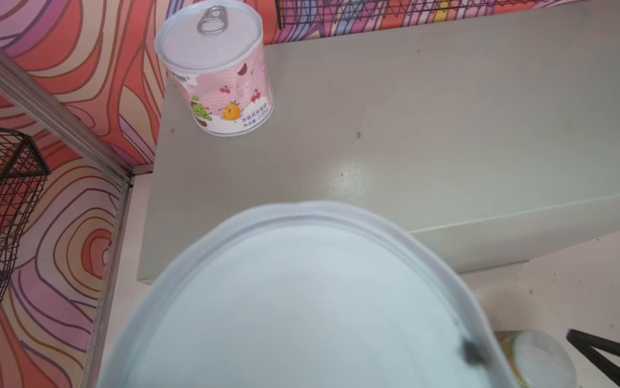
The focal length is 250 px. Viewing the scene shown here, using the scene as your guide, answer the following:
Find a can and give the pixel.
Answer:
(304,311)

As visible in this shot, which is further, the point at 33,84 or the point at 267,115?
the point at 33,84

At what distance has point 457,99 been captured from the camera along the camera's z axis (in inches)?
8.82

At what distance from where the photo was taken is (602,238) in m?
0.527

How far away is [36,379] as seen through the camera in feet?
1.337

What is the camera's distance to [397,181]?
0.190 metres

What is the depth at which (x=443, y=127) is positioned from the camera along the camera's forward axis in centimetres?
21.0

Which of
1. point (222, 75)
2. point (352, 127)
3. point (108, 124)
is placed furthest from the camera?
point (108, 124)

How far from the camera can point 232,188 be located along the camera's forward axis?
0.187 metres

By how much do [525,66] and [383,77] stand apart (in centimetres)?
13.6

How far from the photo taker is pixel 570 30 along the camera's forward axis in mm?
262

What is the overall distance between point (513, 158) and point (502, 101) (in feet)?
0.188

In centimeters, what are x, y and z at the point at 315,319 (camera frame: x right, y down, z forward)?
(0.2, 5.8, 12.7)

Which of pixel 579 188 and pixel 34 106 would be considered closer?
pixel 579 188

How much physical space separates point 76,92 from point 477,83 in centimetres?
63.7

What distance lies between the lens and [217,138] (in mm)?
208

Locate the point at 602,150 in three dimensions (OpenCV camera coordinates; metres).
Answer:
(0.227, -0.032, 0.198)

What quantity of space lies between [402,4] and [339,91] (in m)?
0.326
